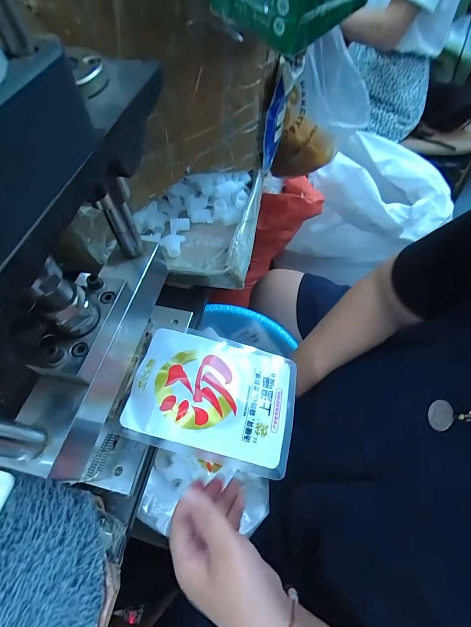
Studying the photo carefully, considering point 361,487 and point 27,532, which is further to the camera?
point 361,487

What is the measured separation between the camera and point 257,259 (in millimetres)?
942

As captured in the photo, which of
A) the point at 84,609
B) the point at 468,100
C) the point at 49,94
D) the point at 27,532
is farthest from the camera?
the point at 468,100

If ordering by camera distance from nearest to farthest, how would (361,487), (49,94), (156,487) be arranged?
1. (49,94)
2. (361,487)
3. (156,487)

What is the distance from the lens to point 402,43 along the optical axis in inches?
29.15

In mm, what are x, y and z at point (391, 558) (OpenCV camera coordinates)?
(157, 246, 302)

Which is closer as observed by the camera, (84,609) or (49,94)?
(49,94)

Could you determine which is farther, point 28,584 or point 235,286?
point 235,286

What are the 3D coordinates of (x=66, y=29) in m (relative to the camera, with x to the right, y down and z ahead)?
(-0.135, -0.227, 0.240)

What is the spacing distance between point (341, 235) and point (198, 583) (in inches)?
36.58

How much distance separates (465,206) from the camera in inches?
60.02

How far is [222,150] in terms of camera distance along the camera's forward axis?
1.348 feet

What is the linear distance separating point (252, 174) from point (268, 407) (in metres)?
0.361

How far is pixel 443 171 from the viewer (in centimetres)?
94.0

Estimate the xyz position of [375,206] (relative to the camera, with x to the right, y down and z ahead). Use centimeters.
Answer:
(38.8, -29.8, 83.1)

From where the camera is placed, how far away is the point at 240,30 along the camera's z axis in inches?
10.52

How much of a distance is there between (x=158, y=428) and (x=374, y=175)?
0.970m

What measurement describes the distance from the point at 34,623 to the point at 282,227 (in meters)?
0.770

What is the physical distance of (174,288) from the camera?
44.7 centimetres

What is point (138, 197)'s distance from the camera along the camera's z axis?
1.271 feet

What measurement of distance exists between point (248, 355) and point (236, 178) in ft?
0.938

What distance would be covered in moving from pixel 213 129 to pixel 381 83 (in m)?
0.683

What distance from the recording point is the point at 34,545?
281 millimetres
